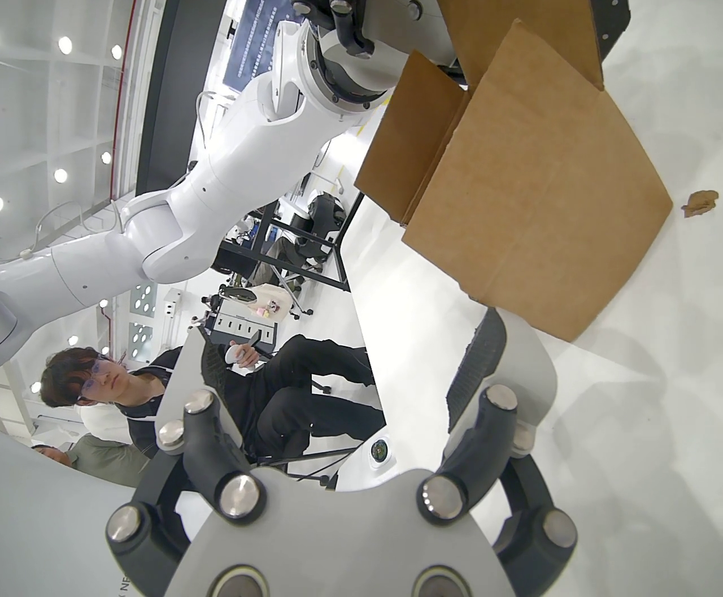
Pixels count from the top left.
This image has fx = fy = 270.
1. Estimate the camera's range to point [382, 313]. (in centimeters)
Its depth is about 32cm.
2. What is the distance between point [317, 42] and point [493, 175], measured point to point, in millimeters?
Somewhere around 177mm.
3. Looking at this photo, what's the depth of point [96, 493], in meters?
Looks like 0.28m.
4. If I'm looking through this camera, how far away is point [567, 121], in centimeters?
Maybe 9cm.
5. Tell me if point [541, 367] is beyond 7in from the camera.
No.
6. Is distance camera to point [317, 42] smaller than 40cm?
Yes.
